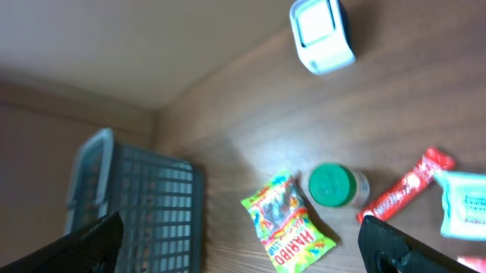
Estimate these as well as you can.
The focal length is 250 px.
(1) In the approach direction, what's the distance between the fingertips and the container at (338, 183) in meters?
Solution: around 0.221m
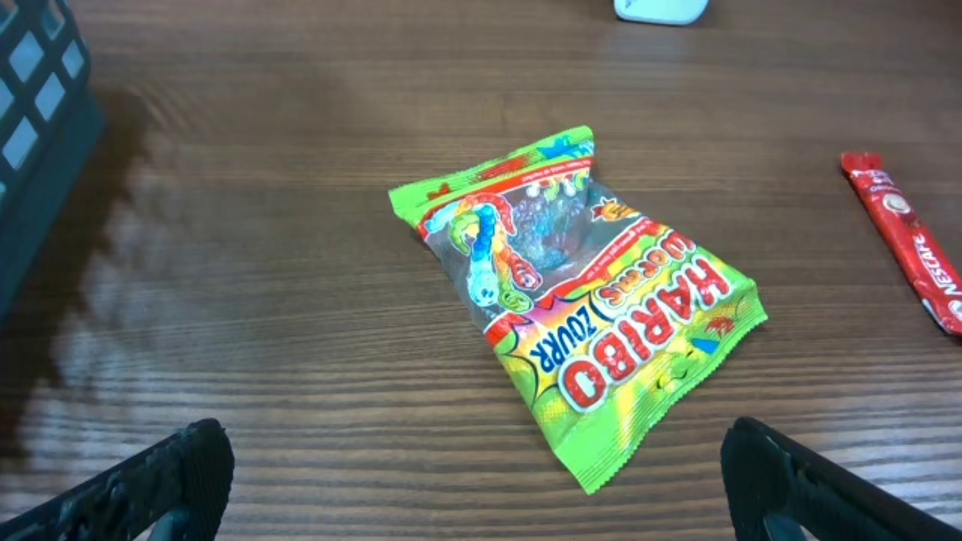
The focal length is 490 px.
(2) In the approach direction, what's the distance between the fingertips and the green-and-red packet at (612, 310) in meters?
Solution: around 0.138m
